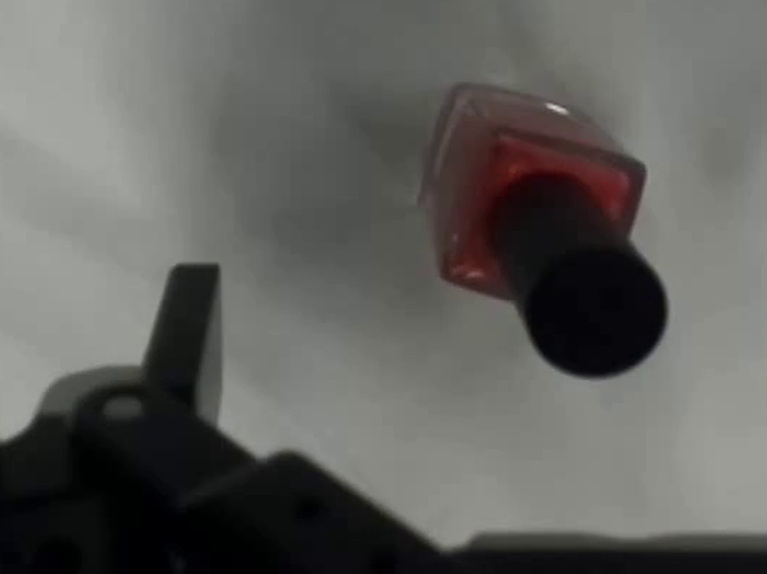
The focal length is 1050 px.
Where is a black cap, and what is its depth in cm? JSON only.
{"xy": [585, 284], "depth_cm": 13.0}
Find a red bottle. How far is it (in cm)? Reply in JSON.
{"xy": [535, 184], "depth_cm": 16.0}
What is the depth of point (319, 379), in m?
0.219
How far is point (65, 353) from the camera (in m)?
0.220
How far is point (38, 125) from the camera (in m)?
0.208
